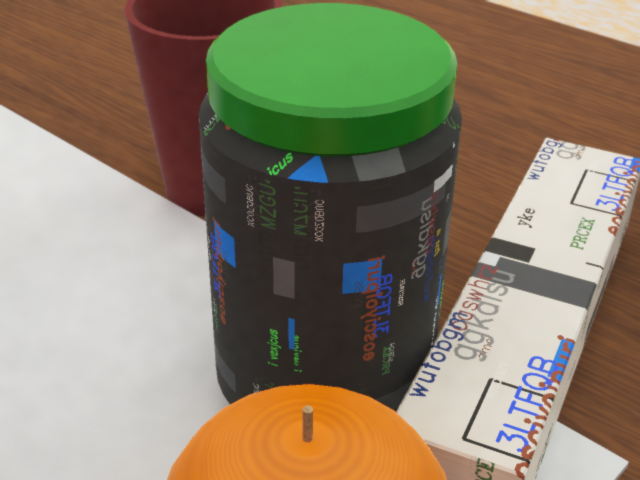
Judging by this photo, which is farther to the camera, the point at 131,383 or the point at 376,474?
the point at 131,383

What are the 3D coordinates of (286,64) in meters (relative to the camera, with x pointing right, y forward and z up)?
(-0.009, 0.278, 0.050)

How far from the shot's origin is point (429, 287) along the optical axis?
0.308 meters

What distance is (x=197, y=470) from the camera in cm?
24.3

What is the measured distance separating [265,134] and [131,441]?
0.424ft

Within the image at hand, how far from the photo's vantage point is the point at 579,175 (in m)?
0.409

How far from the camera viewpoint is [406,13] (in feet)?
2.079

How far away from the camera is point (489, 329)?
0.331 m

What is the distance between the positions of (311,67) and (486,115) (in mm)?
267

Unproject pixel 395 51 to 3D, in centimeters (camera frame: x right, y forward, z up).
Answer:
(2.2, 28.6, 5.5)

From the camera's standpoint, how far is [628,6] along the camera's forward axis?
9.615 feet

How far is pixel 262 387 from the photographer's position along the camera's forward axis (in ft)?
1.051

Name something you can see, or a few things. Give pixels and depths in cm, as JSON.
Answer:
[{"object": "jar", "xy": [327, 197], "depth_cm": 26.9}]

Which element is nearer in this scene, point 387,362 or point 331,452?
point 331,452

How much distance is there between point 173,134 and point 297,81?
161 mm

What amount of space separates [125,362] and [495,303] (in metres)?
0.138

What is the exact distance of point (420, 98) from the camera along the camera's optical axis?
0.266 meters

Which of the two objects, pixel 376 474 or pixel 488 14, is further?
pixel 488 14
